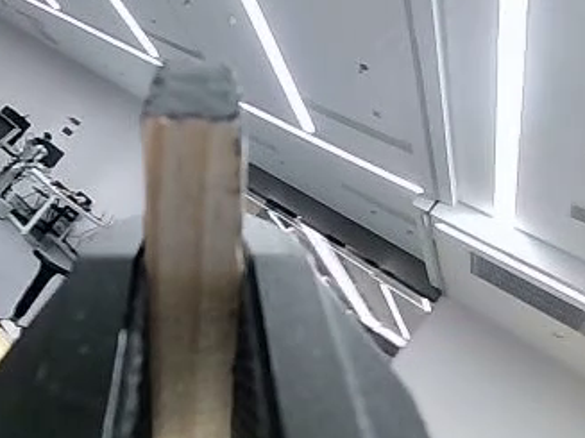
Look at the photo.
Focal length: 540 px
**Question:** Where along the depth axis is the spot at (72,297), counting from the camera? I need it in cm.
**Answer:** 6.8 cm, roughly.

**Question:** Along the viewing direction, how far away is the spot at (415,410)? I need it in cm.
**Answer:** That's 6.2 cm.

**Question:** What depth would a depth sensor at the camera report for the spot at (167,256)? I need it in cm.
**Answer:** The spot at (167,256) sits about 6.9 cm away.

